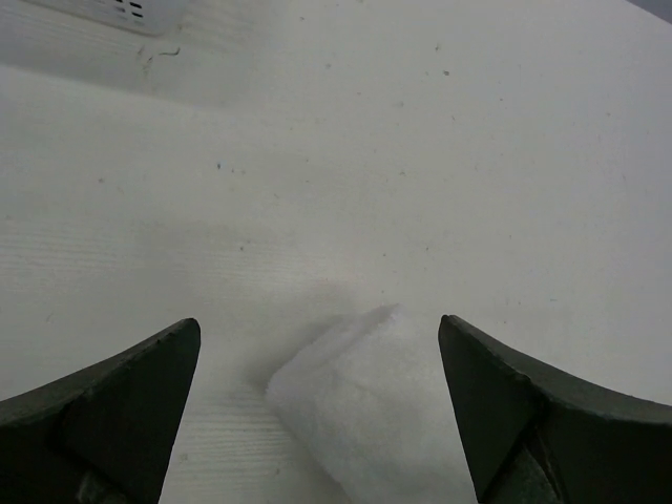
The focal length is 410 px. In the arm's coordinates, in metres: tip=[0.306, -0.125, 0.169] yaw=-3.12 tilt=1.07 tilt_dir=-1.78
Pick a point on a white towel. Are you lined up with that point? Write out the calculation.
White towel: at (362, 404)
Going straight down, the gripper lands at: (244, 326)
Offset right in the image ≈ 0.058 m
Offset up in the image ≈ -0.046 m
Image right, in the arm's axes = (cos(yaw), sin(yaw)) = (cos(-3.12), sin(-3.12)) = (-1.000, -0.022)
Image up, in the arm's axes = (-sin(yaw), cos(yaw)) = (0.022, -1.000)
Move = offset right × image right + offset up × image up = 0.058 × (-1.000, -0.022) + (-0.046) × (0.022, -1.000) = (-0.059, 0.045) m
Target = tip + move = (0.306, -0.125) + (-0.059, 0.045) = (0.247, -0.080) m
Distance to move = √((-0.059)² + 0.045²) = 0.074 m
Lined up (within 0.02 m)? 0.074 ≥ 0.02, so no
